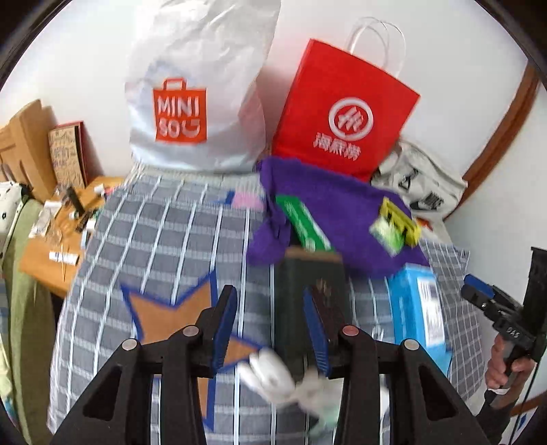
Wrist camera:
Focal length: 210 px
### How far does the spot at pixel (240, 317) sit from the green packet at pixel (303, 222) (centimeters)?
17.7 centimetres

### I'm wondering how far the yellow pouch at pixel (398, 219) is from the towel at pixel (335, 208). Measure in centimeters.
13.4 centimetres

### How much further from the camera does the spot at pixel (105, 156) appear to be than the yellow pouch at pixel (398, 219) (centimeters)?
9.7 centimetres

### What's the range from the camera to the spot at pixel (240, 317) (centimeters)?
23.8 centimetres

